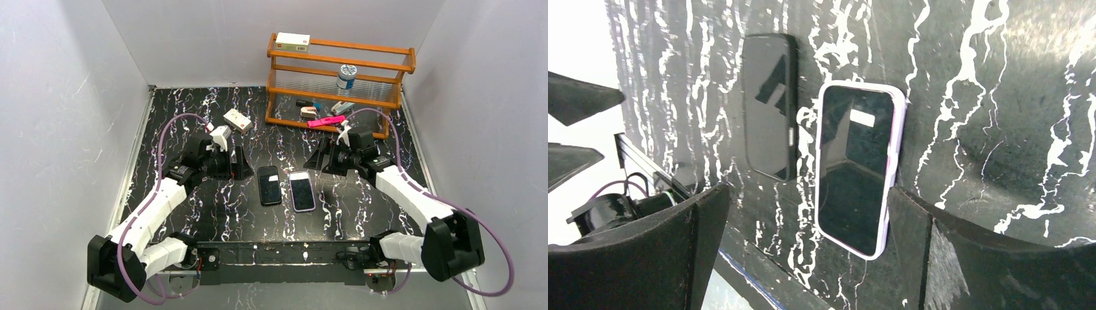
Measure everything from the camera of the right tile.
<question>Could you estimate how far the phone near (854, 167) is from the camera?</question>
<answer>23.8 centimetres or so.</answer>
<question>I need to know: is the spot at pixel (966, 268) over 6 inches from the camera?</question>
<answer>No.</answer>
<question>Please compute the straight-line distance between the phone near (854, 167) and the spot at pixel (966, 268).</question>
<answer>Close to 17.0 centimetres.</answer>
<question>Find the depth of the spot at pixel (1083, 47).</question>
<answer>Close to 14.3 centimetres.</answer>
